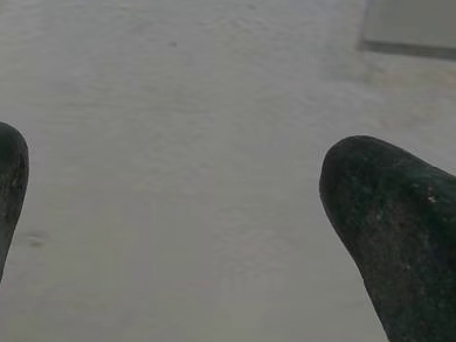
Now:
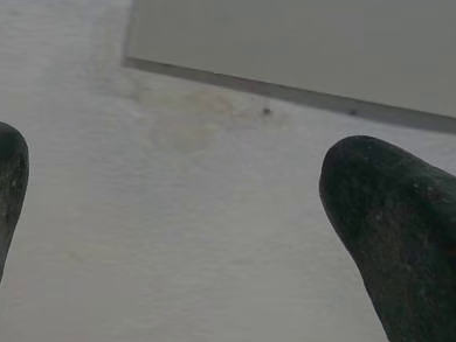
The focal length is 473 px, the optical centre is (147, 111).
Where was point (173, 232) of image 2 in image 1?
hidden
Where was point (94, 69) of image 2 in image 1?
[328, 55]
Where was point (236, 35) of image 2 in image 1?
out of view
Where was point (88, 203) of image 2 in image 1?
[309, 187]
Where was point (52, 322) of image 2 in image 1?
[262, 303]
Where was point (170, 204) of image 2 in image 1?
hidden
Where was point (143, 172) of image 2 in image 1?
hidden
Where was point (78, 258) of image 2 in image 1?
[295, 240]
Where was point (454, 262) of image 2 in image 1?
on the gripper
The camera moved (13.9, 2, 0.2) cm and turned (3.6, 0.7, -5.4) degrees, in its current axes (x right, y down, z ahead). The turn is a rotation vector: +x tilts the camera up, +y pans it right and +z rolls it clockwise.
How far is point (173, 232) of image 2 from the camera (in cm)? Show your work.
In image 1: hidden, so can't triangulate
Estimated depth ≈ 32.1 cm
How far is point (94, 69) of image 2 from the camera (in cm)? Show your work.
In image 1: (328, 55)
Lens distortion: small
With the camera's turn undone = (328, 55) rotated by (-3.6, -0.7, 5.4) degrees = (324, 102)
Disparity in x = 324 - 94 = 230 px
Pixels from centre = 324 - 147 = 177 px
Depth = (focal length × move right - pixels from centre × move ahead) / disparity = (473 × 13.9 - 177 × 0.2) / 230 = (6574.7 - 35.4) / 230 = 6539.3 / 230 = 28.4 cm
